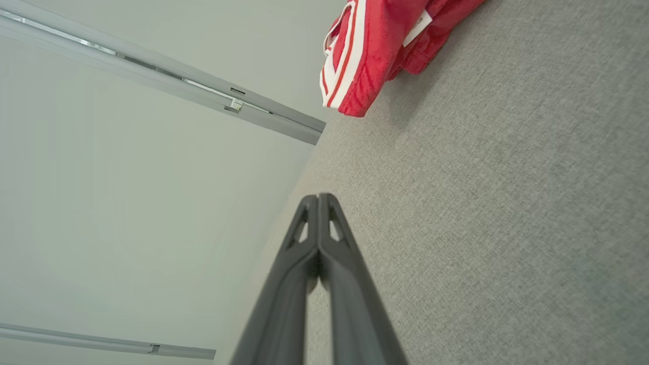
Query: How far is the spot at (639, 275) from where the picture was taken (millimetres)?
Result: It's roughly 109 millimetres from the lens.
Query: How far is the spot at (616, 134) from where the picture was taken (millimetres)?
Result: It's roughly 123 millimetres from the lens.
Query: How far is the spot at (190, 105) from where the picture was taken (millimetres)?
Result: It's roughly 682 millimetres from the lens.
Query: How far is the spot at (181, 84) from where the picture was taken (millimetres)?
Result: It's roughly 651 millimetres from the lens.
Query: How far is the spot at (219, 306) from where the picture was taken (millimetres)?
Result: It's roughly 1032 millimetres from the lens.
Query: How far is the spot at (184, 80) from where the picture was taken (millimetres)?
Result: It's roughly 649 millimetres from the lens.
